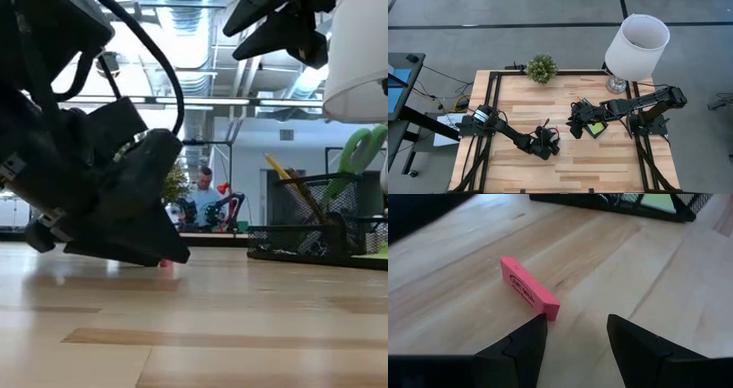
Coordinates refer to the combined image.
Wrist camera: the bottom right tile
Please tell me the depth of the pink eraser located at x=529, y=287 as seen from the camera. (in cm) Reply in plain English. Seen from the camera, the pink eraser located at x=529, y=287 lies at a depth of 9.1 cm.
sideways + vertical offset from gripper axis to the pink eraser located at x=529, y=287
(in cm) Reply in plain English. Getting the TCP in line with the pink eraser located at x=529, y=287 takes 2.7 cm to the left and 2.7 cm up.
